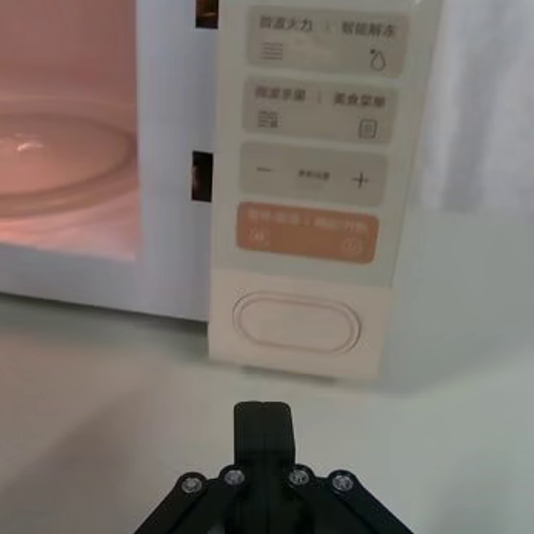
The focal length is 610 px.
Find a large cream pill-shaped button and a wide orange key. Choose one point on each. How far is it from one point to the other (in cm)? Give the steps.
Large cream pill-shaped button: at (297, 325), depth ≈ 27.5 cm
Wide orange key: at (308, 236), depth ≈ 25.6 cm
Difference across the image ≈ 4.1 cm
Depth difference = 27.5 - 25.6 = 1.9 cm
Straight-line distance = √(difference across the image² + depth difference²) = √(4.1² + 1.9²) = 4.5 cm
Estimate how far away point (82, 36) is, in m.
0.554
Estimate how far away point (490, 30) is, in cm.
51.0
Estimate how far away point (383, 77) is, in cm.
22.4
